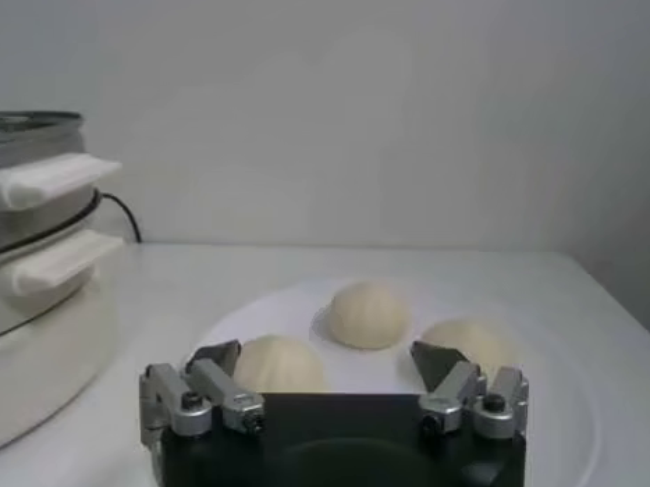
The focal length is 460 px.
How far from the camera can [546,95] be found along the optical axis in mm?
564

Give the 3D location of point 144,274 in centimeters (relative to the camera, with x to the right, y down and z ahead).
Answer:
(-23.8, 4.1, 58.6)

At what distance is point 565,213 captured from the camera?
24.52 inches

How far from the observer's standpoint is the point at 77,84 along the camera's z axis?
2.024 ft

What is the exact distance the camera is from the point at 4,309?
282 millimetres

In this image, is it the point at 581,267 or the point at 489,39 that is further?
the point at 581,267

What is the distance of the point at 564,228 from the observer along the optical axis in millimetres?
632

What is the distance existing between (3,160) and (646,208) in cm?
71.2

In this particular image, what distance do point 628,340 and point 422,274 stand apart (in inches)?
8.94

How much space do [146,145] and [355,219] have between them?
1.023 ft

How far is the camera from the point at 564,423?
1.132 ft

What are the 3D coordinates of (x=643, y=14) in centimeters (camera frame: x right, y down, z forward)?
(35.8, -25.8, 52.5)

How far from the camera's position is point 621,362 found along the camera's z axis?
0.429 m

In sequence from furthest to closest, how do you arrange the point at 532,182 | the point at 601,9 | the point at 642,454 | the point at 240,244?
1. the point at 240,244
2. the point at 532,182
3. the point at 601,9
4. the point at 642,454

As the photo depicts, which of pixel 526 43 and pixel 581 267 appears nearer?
pixel 526 43

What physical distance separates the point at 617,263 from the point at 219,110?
59.0 centimetres

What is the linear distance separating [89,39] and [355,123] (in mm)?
374

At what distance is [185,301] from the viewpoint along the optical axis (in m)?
0.520

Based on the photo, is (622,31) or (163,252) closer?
(622,31)

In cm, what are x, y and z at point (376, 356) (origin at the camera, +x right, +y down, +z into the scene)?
(4.7, 10.4, 42.1)

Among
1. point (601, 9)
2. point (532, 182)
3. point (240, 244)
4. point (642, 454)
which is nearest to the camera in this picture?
point (642, 454)

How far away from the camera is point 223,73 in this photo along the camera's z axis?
589mm

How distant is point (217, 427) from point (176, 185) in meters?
0.551
